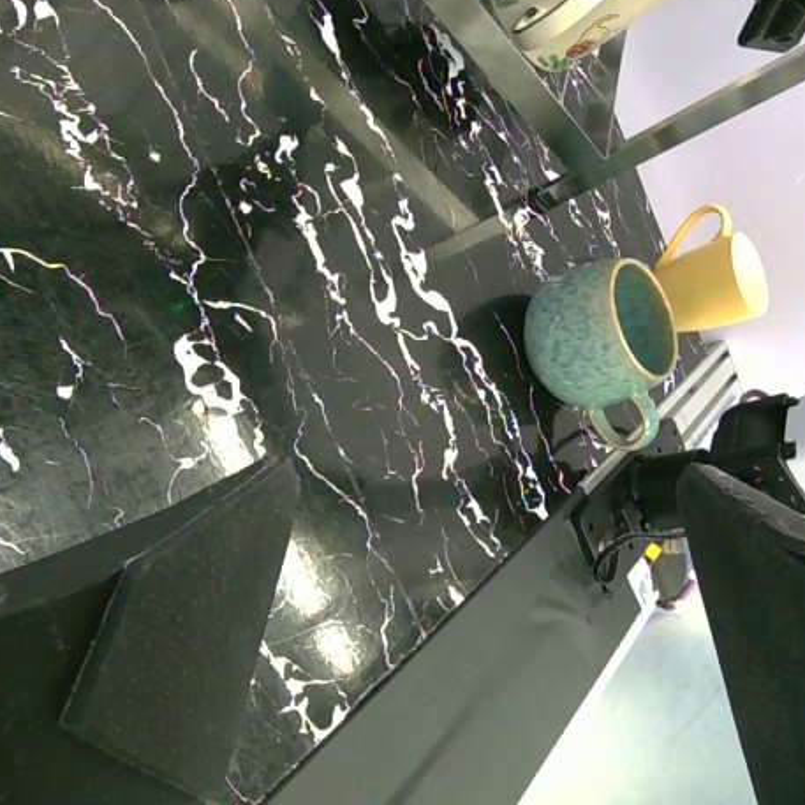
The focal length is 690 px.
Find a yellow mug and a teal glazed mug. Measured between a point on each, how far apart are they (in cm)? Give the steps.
Yellow mug: pixel (714, 284), depth ≈ 62.6 cm
Teal glazed mug: pixel (601, 339), depth ≈ 46.7 cm
Gap across the image ≈ 14.2 cm
Depth gap = 62.6 − 46.7 = 15.9 cm
Straight-line distance = √(gap across the image² + depth gap²) = √(14.2² + 15.9²) = 21.3 cm
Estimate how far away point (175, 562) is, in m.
0.093
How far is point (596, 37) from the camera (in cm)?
48.1
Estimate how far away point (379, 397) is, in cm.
40.5
